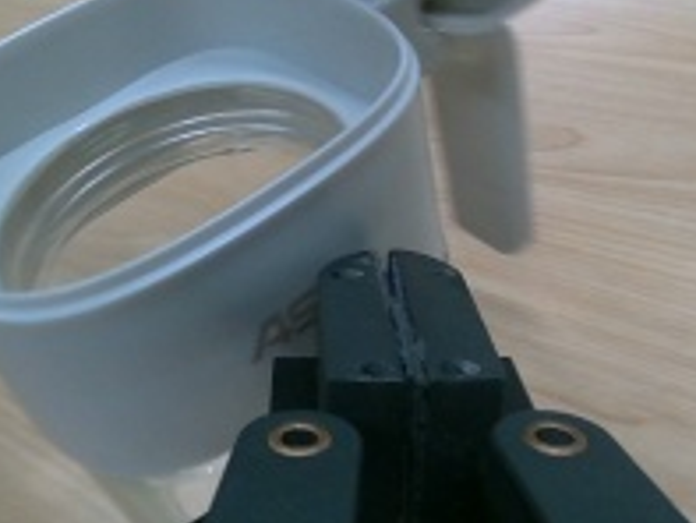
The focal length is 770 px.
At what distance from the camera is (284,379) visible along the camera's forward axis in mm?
86

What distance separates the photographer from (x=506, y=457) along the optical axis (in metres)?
0.068

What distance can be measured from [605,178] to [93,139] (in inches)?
6.12

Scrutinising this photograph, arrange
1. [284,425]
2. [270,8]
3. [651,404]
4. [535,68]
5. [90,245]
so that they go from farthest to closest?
[535,68], [90,245], [651,404], [270,8], [284,425]

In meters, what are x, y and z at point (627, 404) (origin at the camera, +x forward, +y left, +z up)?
(0.178, -0.064, -0.033)

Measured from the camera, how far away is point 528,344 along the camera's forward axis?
0.638 feet

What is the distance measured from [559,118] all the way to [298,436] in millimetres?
208

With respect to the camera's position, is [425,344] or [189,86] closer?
[425,344]

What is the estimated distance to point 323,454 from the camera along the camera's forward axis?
0.067 meters

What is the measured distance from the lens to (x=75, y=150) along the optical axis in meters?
0.133

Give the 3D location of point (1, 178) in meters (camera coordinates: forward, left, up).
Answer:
(0.123, 0.056, 0.014)

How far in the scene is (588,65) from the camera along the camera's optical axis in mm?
274

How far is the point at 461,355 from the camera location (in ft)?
0.258

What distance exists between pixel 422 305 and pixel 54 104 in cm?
8.0

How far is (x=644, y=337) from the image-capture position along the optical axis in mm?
190

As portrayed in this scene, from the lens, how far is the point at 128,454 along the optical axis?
0.096m

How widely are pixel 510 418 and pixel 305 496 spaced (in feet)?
0.074

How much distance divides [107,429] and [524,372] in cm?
12.0

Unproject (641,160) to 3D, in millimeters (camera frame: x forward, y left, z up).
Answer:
(234, -88, 30)

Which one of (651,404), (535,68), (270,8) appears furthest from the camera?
(535,68)

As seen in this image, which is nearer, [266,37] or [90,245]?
[266,37]

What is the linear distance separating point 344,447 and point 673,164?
19.5cm

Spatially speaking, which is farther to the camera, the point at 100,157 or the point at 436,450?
the point at 100,157
